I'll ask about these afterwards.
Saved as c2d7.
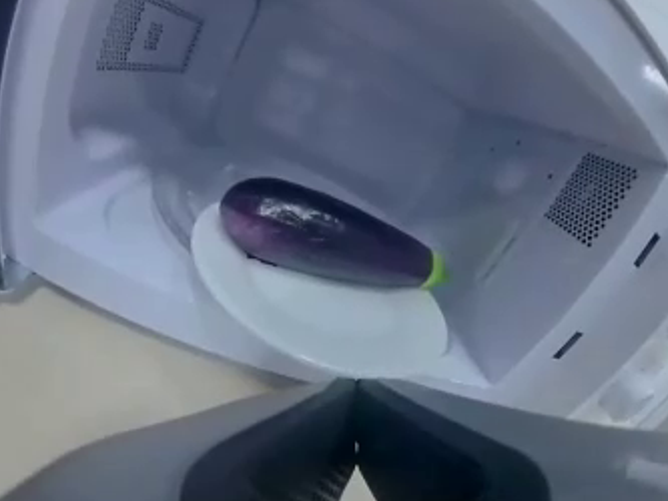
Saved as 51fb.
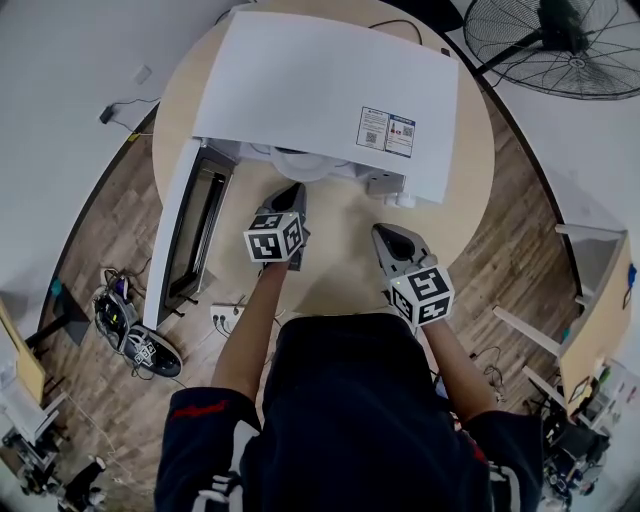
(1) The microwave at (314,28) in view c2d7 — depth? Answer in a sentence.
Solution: The depth of the microwave at (314,28) in view c2d7 is 29.0 centimeters.
